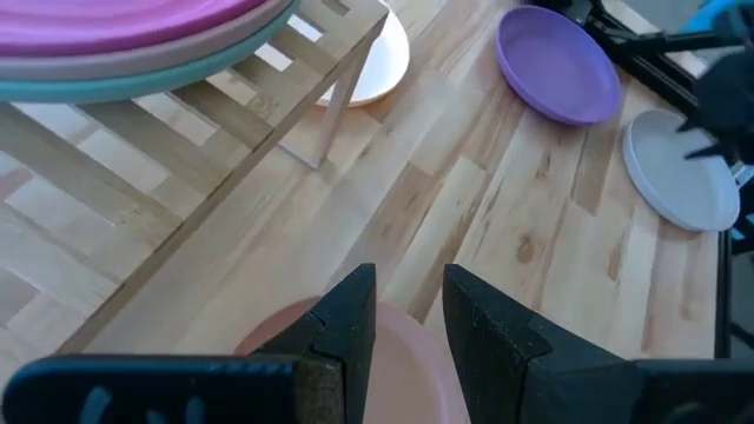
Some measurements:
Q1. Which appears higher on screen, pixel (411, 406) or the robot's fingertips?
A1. the robot's fingertips

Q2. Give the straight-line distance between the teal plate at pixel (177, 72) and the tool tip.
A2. 108mm

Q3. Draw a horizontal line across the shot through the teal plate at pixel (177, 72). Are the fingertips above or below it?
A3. below

